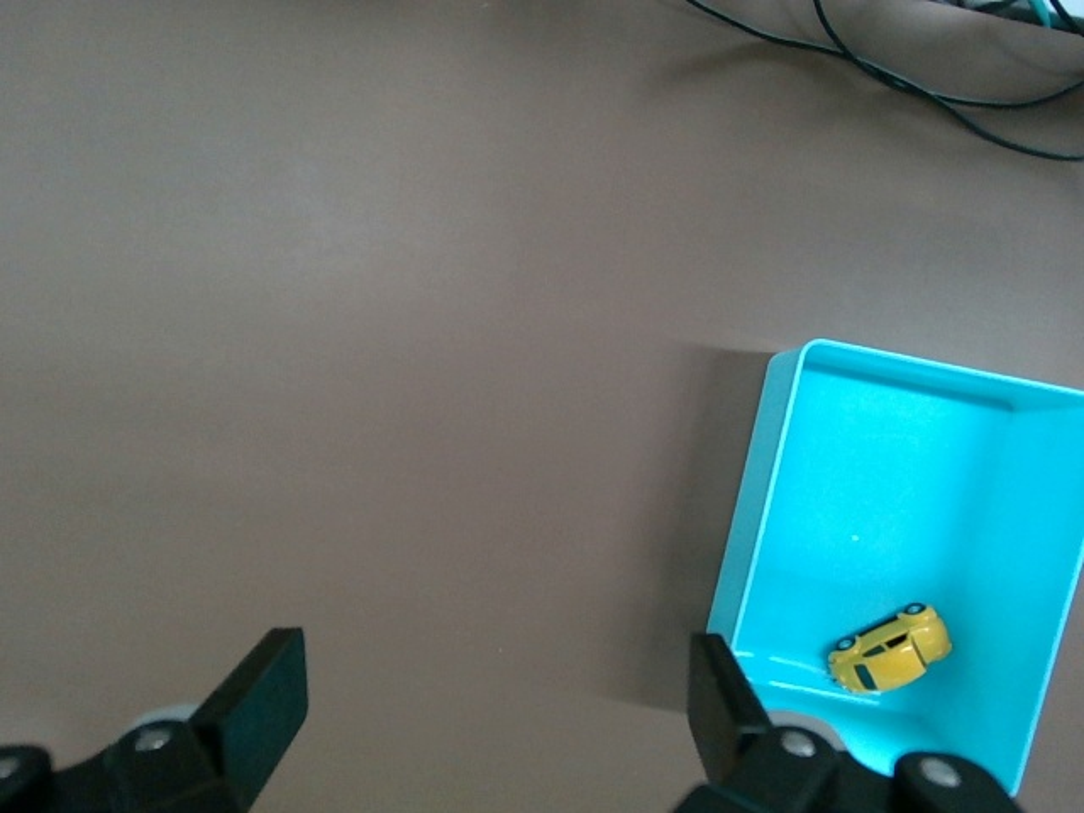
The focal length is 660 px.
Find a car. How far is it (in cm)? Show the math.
Location: (888, 651)
Edge pixels: (837, 682), (943, 626)
Apparent size = sqrt((943 - 837)^2 + (682 - 626)^2) = 120 px
Physical size: about 10.4 cm
Depth = focal length * physical size / apparent size = 660 * 10.4 / 120 = 57.2 cm
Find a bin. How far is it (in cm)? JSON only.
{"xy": [756, 508], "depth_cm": 51.3}
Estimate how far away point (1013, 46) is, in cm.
55.2
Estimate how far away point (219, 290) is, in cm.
58.6
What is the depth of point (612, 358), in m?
0.582
